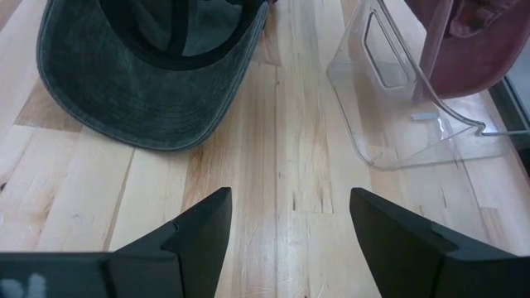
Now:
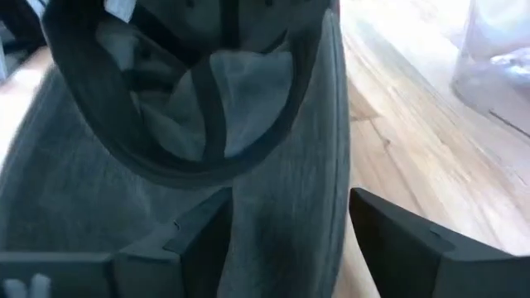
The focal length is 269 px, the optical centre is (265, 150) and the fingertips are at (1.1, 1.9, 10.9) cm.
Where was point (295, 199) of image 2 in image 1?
[216, 89]
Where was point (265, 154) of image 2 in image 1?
[207, 64]
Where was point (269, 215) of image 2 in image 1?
[200, 95]
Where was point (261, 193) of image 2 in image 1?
[200, 83]
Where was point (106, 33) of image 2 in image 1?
out of view
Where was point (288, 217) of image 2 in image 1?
[210, 96]
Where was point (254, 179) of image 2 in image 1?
[198, 74]
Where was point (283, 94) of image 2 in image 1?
[229, 32]
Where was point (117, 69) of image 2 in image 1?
out of view
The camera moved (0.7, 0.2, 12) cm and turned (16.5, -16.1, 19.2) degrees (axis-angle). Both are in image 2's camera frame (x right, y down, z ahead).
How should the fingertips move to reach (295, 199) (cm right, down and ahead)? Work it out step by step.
In image 1: (216, 89)
Lens distortion: small, but the shift is too small to rely on once the turn is undone
Estimated depth ≈ 9.6 cm
Right of the camera = (x − centre x) × depth ÷ focal length = (295 − 265) × 9.6 ÷ 269 = 1.1 cm
Down from the camera = (y − centre y) × depth ÷ focal length = (199 − 150) × 9.6 ÷ 269 = 1.7 cm
Offset = (right, down, depth) − fingertips = (1.1, 1.7, 9.6) − (1.1, 1.9, 10.9) = (0.0, -0.2, -1.3) cm
Between the fingers? yes
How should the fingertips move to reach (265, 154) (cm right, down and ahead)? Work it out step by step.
In image 1: (207, 64)
Lens distortion: small
With the camera's turn undone = (207, 64) rotated by (-16.5, 16.1, -19.2) degrees = (273, 154)
Disparity in x = 273 − 265 = 8 px, too small to triangulate
Estimated depth ≈ 13.1 cm
Right of the camera = (x − centre x) × depth ÷ focal length = (265 − 265) × 13.1 ÷ 269 = 0.0 cm
Down from the camera = (y − centre y) × depth ÷ focal length = (154 − 150) × 13.1 ÷ 269 = 0.2 cm
Offset = (right, down, depth) − fingertips = (0.0, 0.2, 13.1) − (1.1, 1.9, 10.9) = (-1.1, -1.7, 2.2) cm
Between the fingers? no
